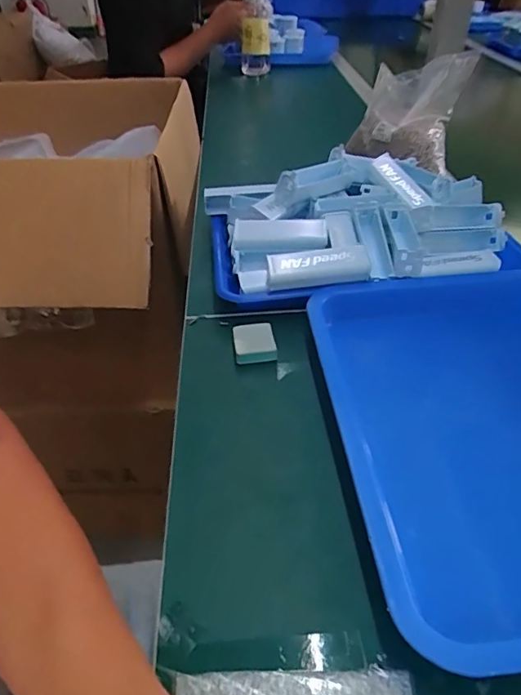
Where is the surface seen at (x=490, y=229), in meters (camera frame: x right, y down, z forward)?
(0.267, -0.137, 0.575)

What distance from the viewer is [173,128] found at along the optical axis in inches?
29.51

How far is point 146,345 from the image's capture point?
0.742 m

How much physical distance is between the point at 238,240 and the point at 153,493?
0.647m

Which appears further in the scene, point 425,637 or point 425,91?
point 425,91

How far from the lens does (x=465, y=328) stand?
1.606 ft

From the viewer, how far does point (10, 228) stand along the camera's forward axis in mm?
591

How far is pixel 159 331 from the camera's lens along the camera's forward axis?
0.719 meters

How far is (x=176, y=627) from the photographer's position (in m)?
0.290

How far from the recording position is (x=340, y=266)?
50.2 cm

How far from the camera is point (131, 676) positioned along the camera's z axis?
9.58 inches

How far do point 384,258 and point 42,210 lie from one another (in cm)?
41.6

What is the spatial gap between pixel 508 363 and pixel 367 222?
22.2cm

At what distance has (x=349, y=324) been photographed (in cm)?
49.9

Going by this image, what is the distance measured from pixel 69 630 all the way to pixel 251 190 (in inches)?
21.09

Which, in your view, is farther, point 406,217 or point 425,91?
point 425,91

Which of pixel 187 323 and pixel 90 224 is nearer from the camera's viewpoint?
pixel 187 323

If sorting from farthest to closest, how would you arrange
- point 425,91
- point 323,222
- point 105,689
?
1. point 425,91
2. point 323,222
3. point 105,689

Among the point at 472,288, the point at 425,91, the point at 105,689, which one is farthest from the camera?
the point at 425,91

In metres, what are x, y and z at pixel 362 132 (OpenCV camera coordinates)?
(0.169, -0.354, 0.813)

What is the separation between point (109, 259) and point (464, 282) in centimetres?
39.6

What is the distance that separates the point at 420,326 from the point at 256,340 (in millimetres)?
167

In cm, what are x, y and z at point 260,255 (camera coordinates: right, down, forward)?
(0.0, -10.3, 54.7)
